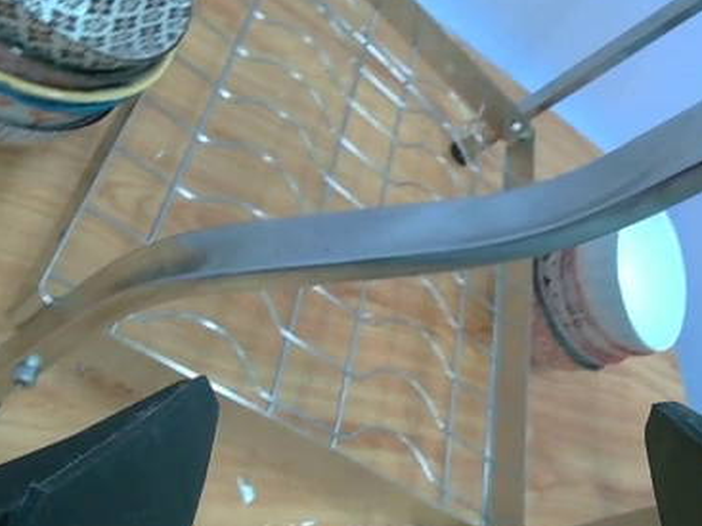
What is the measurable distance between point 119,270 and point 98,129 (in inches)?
8.07

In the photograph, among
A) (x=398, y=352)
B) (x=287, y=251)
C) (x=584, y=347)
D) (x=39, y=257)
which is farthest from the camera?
(x=584, y=347)

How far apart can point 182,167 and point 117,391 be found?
12.8 cm

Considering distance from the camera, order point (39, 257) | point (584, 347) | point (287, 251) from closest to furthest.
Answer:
point (287, 251)
point (39, 257)
point (584, 347)

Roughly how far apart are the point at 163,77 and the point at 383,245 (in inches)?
12.05

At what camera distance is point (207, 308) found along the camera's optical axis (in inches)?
16.27

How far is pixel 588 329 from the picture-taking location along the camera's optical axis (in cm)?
53.5

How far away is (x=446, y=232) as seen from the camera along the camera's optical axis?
7.64 inches

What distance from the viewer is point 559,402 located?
0.632 m

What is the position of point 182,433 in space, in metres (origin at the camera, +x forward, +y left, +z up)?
(0.135, 0.030, -0.030)

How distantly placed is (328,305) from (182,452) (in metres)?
0.345

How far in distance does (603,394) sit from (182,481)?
62.7 centimetres

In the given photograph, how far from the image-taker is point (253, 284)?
21.1 cm

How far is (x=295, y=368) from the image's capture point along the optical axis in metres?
0.439

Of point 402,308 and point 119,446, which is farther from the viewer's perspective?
point 402,308

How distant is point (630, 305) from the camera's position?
0.504 m

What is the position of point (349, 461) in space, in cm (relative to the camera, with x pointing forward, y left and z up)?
(33.6, 0.1, -9.0)

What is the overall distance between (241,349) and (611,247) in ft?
0.870

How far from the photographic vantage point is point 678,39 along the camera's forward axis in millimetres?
820

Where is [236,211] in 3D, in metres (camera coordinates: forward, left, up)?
(0.457, 0.067, 0.030)

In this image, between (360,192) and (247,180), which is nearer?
(247,180)

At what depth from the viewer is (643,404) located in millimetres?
748
